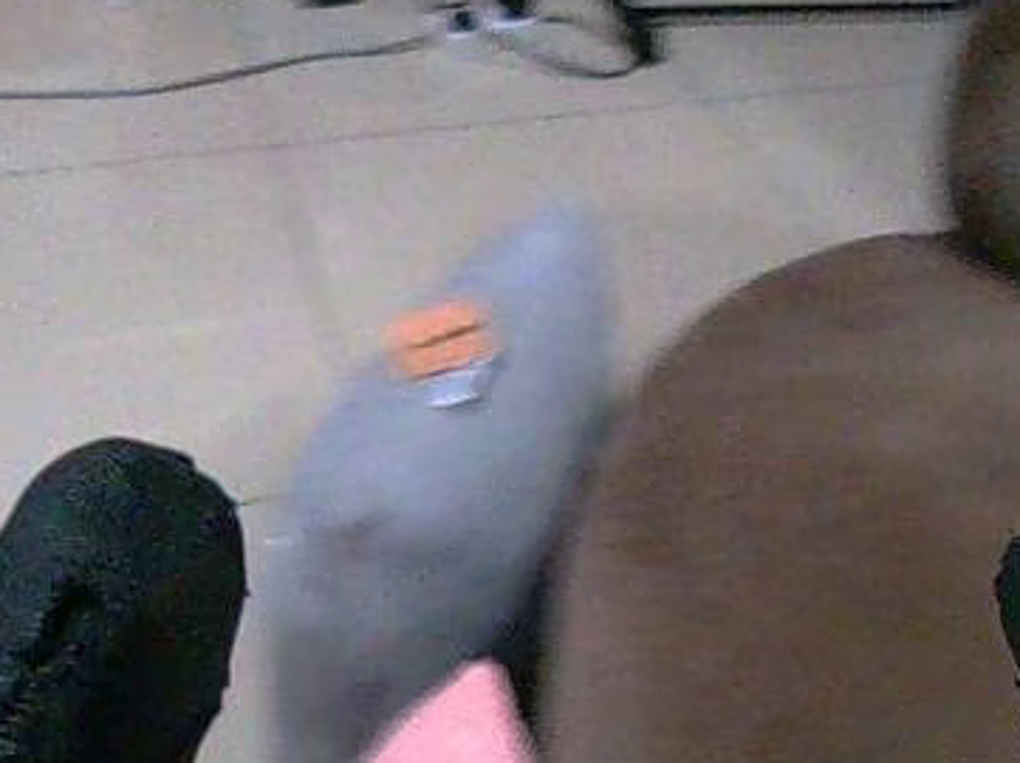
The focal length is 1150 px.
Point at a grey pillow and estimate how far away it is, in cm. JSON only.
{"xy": [428, 510], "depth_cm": 44.0}
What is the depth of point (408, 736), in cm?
41.6
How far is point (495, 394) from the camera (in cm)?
48.4
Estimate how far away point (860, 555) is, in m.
0.416
